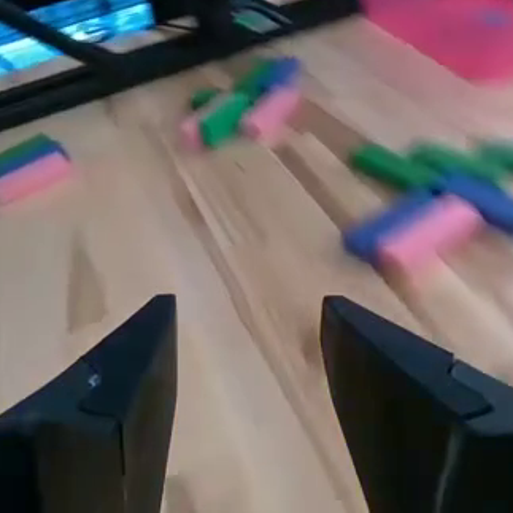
Before I pick it up, is the pink block at (448,224) wider than 5 cm?

no

Could you estimate how far the pink block at (448,224) is from the camera? Use centimetres. Tell me briefly.

About 35.6 cm from the camera.

Distance of the green block at (378,162) from the lens? Use centimetres. Tell me briefly.

42.1 cm or so.

Give an estimate of the distance between the blue block at (367,234) and the green block at (378,162). Use centimetres. Tell me briefly.

Approximately 8.6 cm.

What distance is the blue block at (367,234) from the camera at? Use centimetres. Answer in a sentence.

I'd estimate 36.2 cm.

